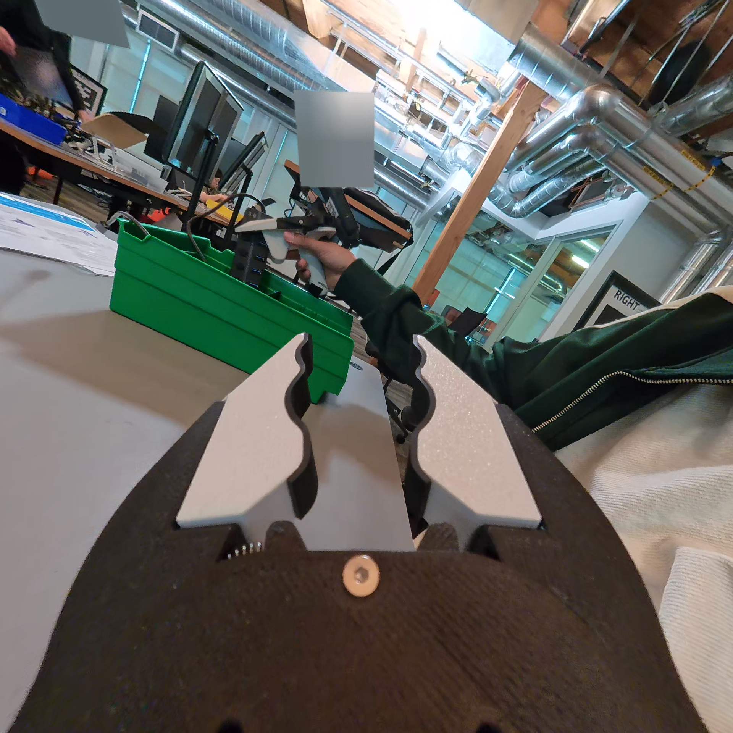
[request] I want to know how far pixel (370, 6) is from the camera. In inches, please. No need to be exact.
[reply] 132 in
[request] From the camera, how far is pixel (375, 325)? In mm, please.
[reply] 486 mm
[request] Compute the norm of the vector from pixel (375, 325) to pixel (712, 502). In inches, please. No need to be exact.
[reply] 15 in
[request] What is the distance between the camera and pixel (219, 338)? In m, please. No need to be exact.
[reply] 0.37 m
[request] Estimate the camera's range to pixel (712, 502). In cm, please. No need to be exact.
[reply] 21 cm
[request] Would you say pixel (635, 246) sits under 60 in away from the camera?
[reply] nope
